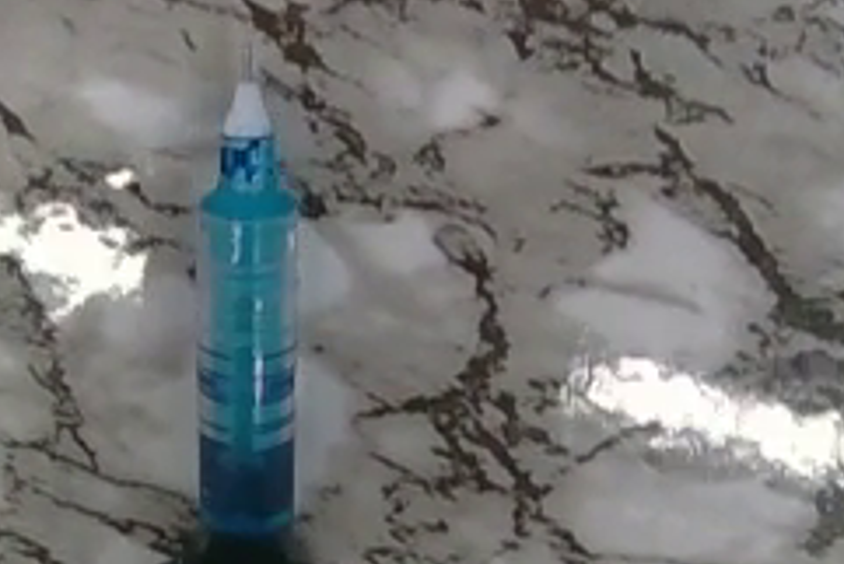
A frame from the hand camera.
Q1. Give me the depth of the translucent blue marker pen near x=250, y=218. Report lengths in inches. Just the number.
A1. 5.0

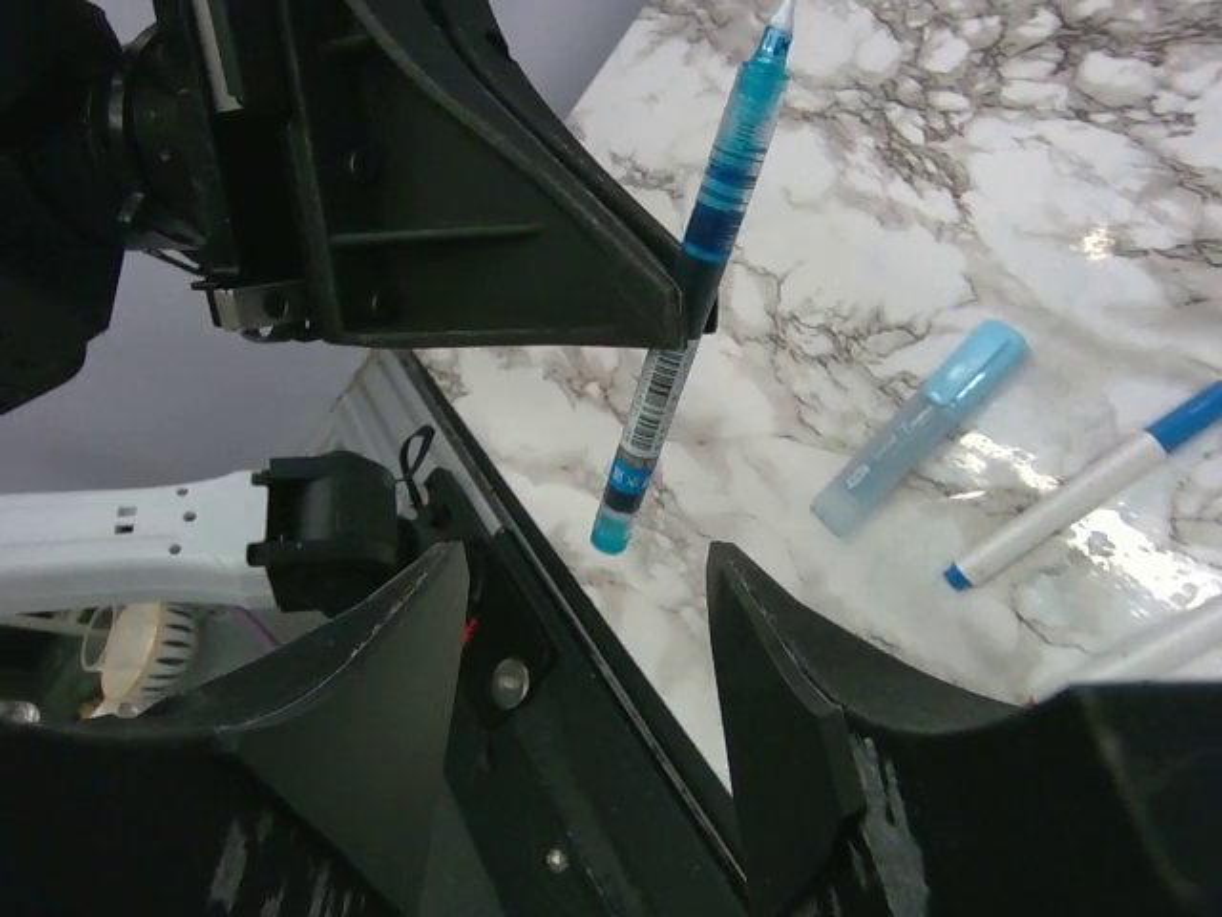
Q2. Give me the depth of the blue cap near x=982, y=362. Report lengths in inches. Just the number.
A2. 12.7

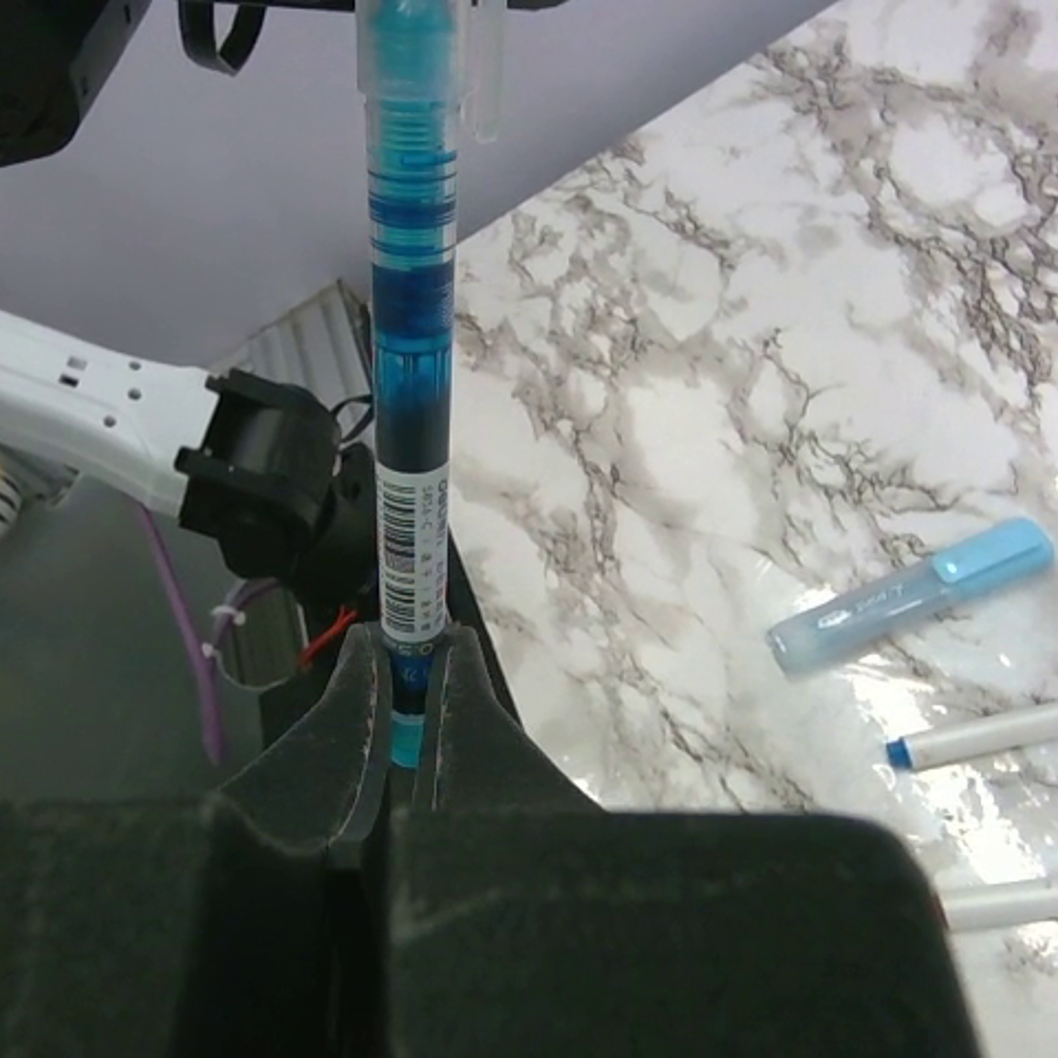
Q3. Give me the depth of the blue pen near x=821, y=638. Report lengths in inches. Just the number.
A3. 14.8

